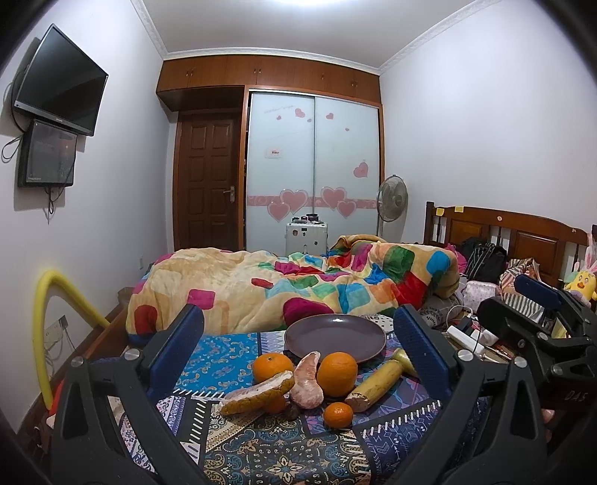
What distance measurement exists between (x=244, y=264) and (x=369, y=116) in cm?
222.3

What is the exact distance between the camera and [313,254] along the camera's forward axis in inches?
77.68

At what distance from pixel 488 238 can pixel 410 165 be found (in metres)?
1.09

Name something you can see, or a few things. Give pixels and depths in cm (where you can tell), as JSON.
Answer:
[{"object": "colourful quilt", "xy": [291, 284]}, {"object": "empty purple plate", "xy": [335, 338], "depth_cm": 42.6}, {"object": "yellow foam tube", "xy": [40, 331]}, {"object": "wooden headboard", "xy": [522, 235]}, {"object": "peeled pomelo wedge", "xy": [307, 381], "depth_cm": 27.6}, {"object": "small tangerine", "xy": [338, 414], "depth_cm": 20.9}]

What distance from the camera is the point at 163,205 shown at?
8.128 ft

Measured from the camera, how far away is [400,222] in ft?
7.00

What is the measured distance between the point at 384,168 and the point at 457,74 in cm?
140.4

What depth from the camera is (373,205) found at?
7.997 feet

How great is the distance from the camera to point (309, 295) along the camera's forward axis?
75.1 cm

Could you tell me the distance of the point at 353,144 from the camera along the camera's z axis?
2.29 m

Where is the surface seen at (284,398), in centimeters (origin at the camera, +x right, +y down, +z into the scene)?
(-2.0, 20.9, 25.2)

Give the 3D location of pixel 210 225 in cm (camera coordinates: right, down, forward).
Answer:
(-110.8, -18.8, 270.5)

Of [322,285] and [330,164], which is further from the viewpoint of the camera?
[330,164]

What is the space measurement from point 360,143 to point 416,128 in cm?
69.3

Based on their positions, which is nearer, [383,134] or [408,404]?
[408,404]

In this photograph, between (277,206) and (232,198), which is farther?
(232,198)

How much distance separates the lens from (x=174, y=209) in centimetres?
257.1

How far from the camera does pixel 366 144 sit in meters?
2.31
